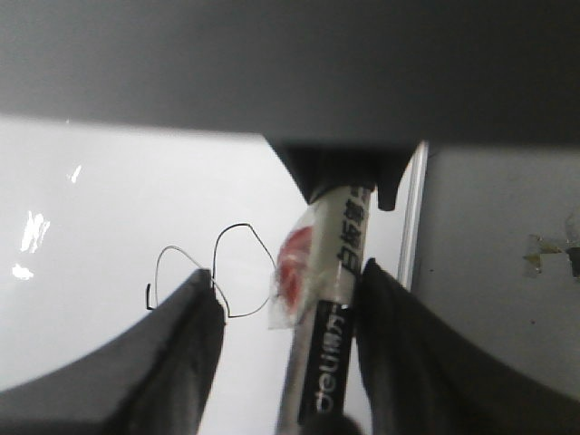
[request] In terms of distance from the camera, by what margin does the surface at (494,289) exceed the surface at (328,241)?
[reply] approximately 95.0 centimeters
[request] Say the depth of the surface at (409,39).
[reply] approximately 5.5 centimeters
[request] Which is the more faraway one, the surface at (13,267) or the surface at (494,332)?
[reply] the surface at (494,332)
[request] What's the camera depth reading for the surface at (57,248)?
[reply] approximately 30.9 centimeters
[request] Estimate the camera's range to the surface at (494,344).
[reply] approximately 101.7 centimeters
